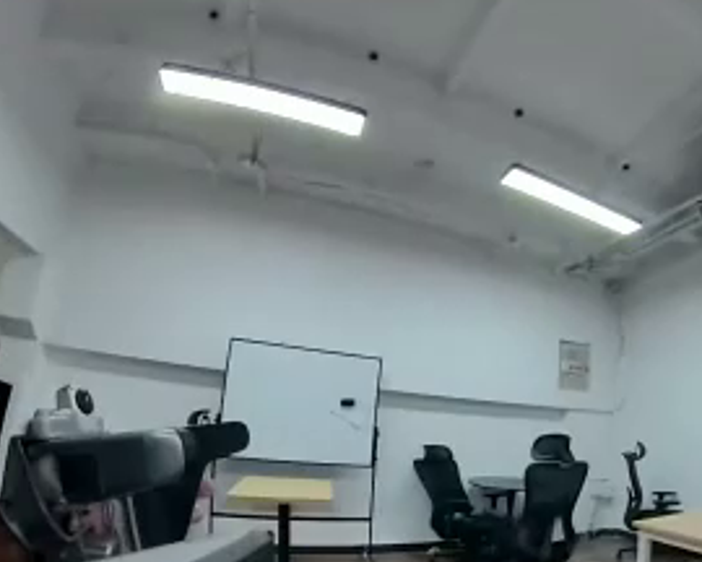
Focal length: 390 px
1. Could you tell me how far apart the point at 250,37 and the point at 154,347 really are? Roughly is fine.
8 feet.
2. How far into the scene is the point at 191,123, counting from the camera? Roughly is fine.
11 feet.
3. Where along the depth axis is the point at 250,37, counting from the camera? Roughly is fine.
7 feet.
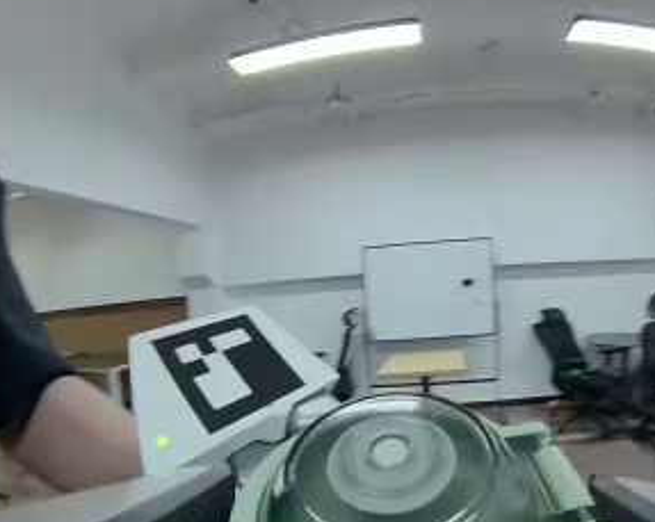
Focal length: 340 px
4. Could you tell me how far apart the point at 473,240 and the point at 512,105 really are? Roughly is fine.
5 feet.
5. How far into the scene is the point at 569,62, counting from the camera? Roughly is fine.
8 feet.
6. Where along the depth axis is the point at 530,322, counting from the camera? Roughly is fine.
10 feet.
